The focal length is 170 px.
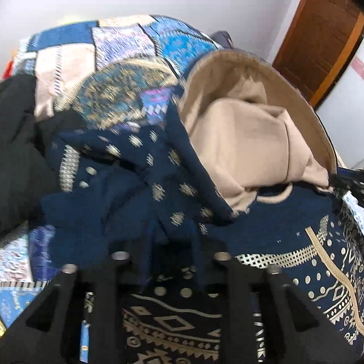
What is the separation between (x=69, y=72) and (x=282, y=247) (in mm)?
506

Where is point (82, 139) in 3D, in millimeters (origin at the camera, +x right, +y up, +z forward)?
(-95, 41, 143)

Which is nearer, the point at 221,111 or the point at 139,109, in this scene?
the point at 221,111

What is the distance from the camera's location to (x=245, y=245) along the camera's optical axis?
12.9 cm

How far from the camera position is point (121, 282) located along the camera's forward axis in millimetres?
63

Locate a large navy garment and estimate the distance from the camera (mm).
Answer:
[138, 196], 146 mm

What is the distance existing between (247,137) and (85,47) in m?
0.467

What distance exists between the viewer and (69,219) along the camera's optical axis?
0.387ft

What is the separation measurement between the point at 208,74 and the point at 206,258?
149 millimetres

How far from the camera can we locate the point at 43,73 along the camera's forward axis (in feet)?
0.781

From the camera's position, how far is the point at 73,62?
281 mm

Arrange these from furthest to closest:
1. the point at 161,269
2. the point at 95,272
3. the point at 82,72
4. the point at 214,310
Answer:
the point at 82,72
the point at 161,269
the point at 214,310
the point at 95,272

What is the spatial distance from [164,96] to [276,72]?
158mm

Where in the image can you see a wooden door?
(320, 47)

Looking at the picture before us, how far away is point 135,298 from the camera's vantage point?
10.5 cm

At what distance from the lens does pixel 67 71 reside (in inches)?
10.97

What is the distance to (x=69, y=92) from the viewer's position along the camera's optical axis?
23.6cm

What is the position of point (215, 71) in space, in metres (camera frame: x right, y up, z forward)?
(0.034, 0.108, 0.141)

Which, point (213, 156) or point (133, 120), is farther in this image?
point (133, 120)
